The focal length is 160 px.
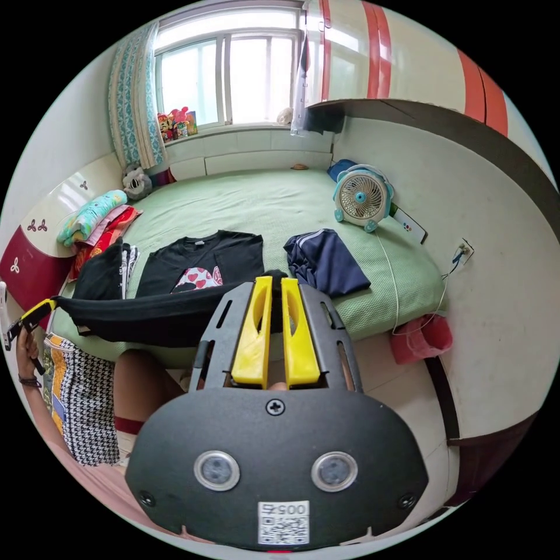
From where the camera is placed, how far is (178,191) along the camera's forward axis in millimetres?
1165

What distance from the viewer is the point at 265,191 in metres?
1.066

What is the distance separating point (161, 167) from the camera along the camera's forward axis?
3.898 feet

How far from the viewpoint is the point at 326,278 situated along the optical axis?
1.658ft

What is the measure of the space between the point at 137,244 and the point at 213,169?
47.42 inches

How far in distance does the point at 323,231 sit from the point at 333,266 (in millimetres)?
182

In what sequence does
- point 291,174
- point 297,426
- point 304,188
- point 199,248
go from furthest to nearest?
point 291,174, point 304,188, point 199,248, point 297,426

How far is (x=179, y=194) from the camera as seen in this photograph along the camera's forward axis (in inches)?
43.86

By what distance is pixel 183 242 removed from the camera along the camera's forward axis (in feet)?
2.191

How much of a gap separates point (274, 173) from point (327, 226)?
3.338ft

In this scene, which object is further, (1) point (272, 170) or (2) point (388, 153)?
(1) point (272, 170)

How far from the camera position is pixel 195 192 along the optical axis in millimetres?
1111

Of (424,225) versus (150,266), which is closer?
(150,266)

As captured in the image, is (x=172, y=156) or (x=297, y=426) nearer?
(x=297, y=426)

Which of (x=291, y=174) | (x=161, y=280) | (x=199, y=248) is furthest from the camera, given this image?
(x=291, y=174)

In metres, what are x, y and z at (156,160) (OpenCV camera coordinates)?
(-1.260, -1.227, 1.057)

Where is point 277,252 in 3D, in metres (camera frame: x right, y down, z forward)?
(-0.018, -0.118, 0.627)

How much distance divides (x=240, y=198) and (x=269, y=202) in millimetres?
228

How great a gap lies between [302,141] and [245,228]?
4.694 feet

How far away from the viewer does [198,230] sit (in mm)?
736

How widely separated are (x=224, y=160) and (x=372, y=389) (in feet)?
7.433

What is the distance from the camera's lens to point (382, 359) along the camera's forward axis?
0.838 metres

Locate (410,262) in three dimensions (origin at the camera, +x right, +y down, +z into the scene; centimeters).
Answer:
(59.5, -9.7, 61.2)
